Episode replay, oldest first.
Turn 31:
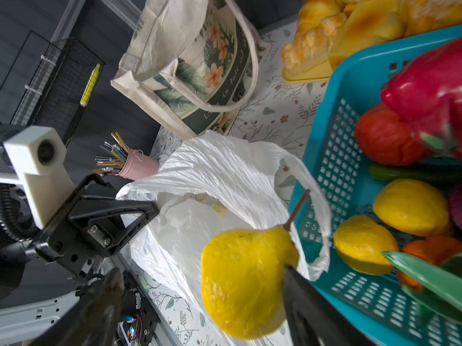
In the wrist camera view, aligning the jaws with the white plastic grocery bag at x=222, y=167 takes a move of 2.0 centimetres to the right and 0.1 centimetres up.
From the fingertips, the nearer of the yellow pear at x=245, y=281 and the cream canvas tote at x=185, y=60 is the yellow pear.
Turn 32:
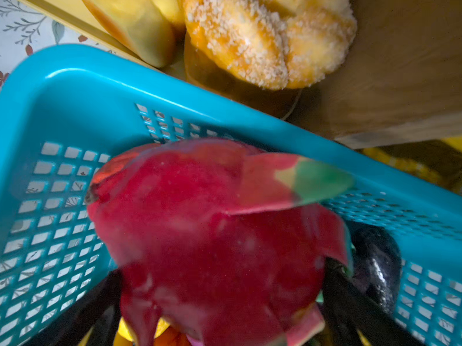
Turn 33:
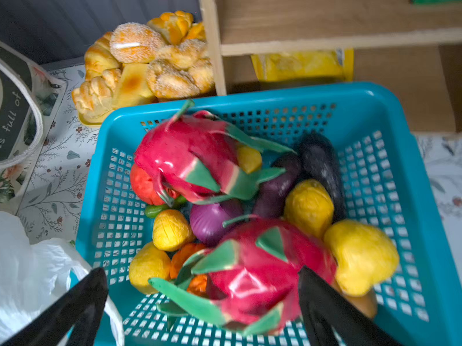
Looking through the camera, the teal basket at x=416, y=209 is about 17.5 centimetres away.
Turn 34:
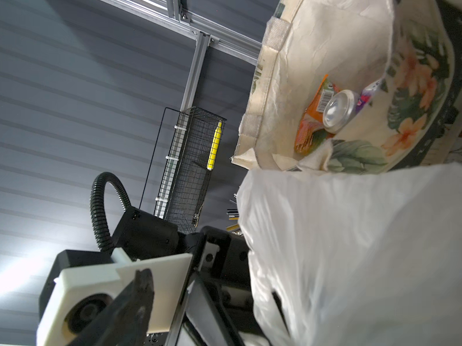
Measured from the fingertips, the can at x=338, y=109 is 26.6 centimetres away.
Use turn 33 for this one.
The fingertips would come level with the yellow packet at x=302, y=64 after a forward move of 27.5 centimetres.
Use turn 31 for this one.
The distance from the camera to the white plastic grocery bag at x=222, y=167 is 19.5 centimetres.
